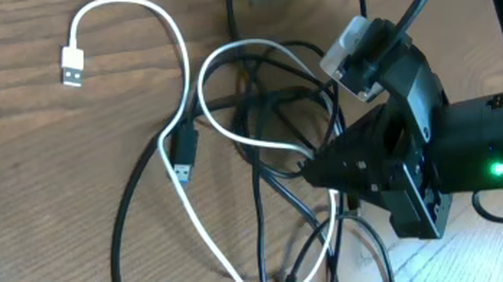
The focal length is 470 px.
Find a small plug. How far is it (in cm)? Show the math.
Position in the image: (74, 55)
Endpoints: (72, 48), (72, 85)
Size in pixels = 85 − 48 = 37 px
Real size ≈ 2.6 cm
Distance from the camera = focal length × real size / size in pixels = 470 × 2.6 / 37 = 33.0 cm
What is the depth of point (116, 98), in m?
0.331
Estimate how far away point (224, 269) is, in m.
0.340
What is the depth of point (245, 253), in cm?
35.5
